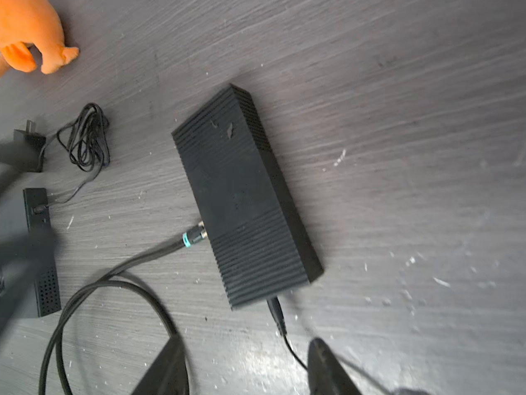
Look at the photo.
### Estimate depth: the plug at (195, 237).
Approximately 23.2 cm.

### Left or right of the claw is the plug at (195, 237)?
Hmm, left.

